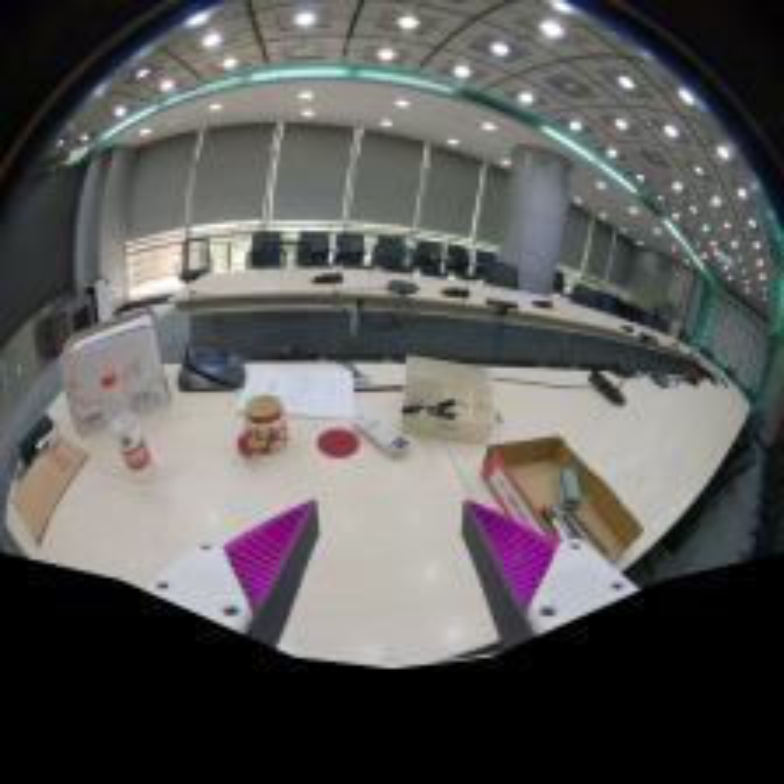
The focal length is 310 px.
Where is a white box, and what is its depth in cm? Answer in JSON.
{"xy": [449, 390], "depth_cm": 74.0}
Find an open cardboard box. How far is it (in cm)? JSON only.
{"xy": [561, 498], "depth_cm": 54.4}
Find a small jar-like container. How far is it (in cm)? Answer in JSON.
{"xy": [264, 425], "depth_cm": 53.9}
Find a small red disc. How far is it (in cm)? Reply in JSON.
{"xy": [337, 442], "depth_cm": 63.7}
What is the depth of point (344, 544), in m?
0.436
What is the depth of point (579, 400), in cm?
97.3
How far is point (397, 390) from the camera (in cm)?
86.1
